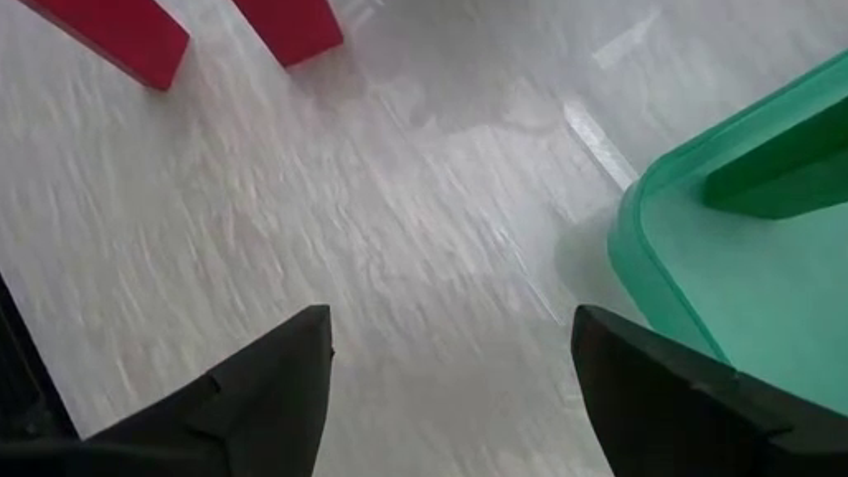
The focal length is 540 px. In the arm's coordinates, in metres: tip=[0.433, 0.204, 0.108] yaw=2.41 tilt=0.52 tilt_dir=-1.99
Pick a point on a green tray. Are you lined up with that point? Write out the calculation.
Green tray: at (796, 296)
Where the gripper would land: (483, 321)
Gap right in the image ~ 0.120 m
Gap up in the image ~ 0.010 m
Image right, in the arm's axes = (cos(yaw), sin(yaw)) = (cos(2.41), sin(2.41)) = (-0.744, 0.668)
Image up, in the arm's axes = (-sin(yaw), cos(yaw)) = (-0.668, -0.744)
Move = gap right * image right + gap up * image up = 0.120 * (-0.744, 0.668) + 0.010 * (-0.668, -0.744) = (-0.096, 0.073) m
Goal = tip + move = (0.433, 0.204) + (-0.096, 0.073) = (0.337, 0.277) m
Distance to move = sqrt((-0.096)**2 + 0.073**2) = 0.121 m
Lined up (within 0.02 m)? 0.121 >= 0.02, so no
